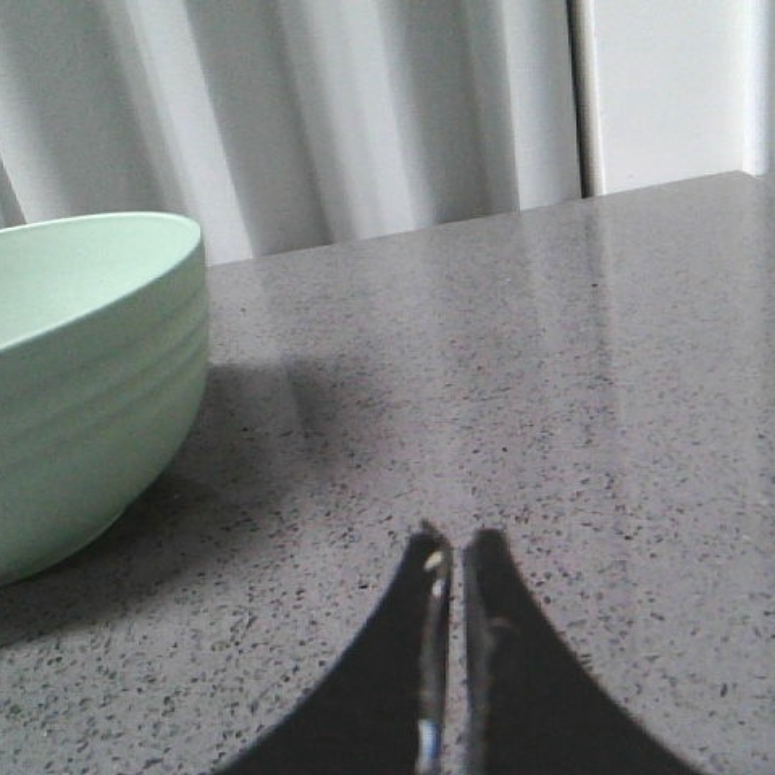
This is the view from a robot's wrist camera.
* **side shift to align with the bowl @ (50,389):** 11.2 cm left
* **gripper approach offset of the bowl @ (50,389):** 11.0 cm
